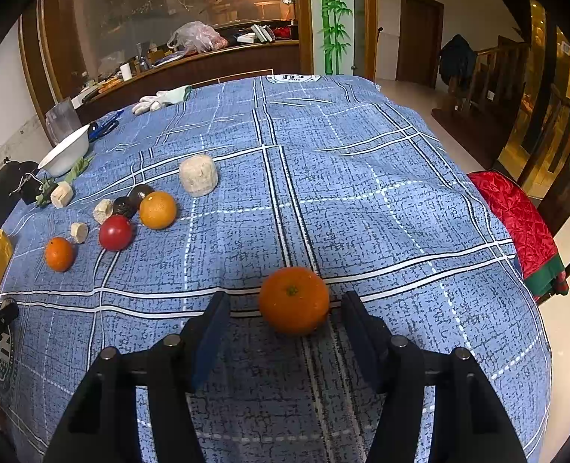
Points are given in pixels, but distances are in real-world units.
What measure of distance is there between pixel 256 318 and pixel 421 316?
9.3cm

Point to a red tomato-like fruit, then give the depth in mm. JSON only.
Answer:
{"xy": [115, 232], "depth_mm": 147}

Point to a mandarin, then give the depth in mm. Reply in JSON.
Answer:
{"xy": [294, 299], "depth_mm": 99}

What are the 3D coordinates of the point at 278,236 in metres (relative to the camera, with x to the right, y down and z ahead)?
(-0.004, 0.003, 0.158)

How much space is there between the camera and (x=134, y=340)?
110mm

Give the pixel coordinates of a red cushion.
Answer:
(518, 223)

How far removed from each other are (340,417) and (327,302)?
2.36 inches

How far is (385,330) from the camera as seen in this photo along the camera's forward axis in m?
0.074

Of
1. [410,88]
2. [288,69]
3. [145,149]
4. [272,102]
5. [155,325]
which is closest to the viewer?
[155,325]

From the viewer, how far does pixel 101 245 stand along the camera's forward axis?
0.161m

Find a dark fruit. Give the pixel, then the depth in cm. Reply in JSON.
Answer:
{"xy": [128, 205], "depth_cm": 17.9}

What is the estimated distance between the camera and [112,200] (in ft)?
0.665

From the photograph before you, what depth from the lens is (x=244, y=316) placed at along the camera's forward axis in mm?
122

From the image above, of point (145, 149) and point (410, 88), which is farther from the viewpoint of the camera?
point (410, 88)

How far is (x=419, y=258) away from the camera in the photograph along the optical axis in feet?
0.416

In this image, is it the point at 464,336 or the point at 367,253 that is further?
the point at 367,253

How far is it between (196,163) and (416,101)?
11.552ft

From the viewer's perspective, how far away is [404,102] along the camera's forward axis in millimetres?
2430

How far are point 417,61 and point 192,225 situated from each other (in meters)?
4.787

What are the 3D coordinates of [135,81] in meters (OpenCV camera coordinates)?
(-0.576, -0.590, 0.611)

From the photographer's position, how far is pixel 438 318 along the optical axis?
10.0cm
